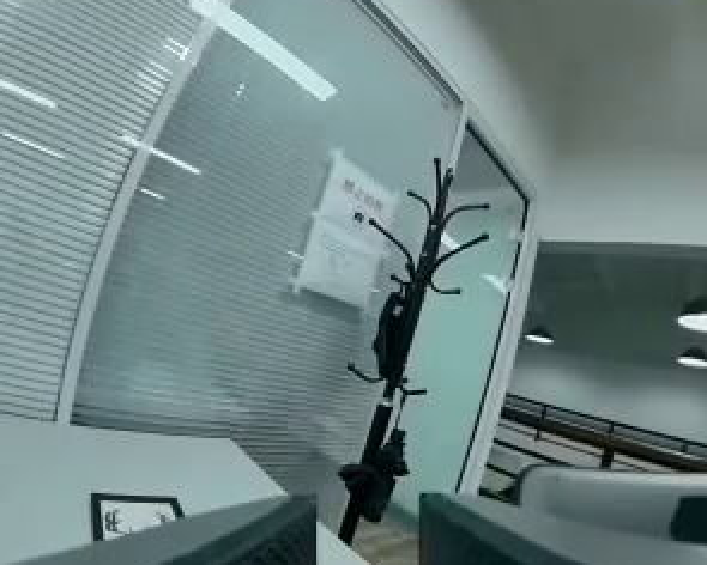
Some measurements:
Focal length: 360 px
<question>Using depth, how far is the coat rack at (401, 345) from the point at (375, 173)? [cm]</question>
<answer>65.0</answer>
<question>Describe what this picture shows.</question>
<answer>A tilted view of an office-like room shows a black coat rack with dark items hanging on it in front of a striped glass wall with papers taped to it, with a white tabletop at the lower left and a railing and hanging lamps at the right.</answer>
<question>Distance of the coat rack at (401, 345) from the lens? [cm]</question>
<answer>103.0</answer>
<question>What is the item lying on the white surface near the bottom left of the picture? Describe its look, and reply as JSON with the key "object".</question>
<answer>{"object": "a black-framed white rectangle with dark markings"}</answer>
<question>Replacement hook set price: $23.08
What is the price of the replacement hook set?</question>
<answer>The replacement hook set costs $23.08.</answer>
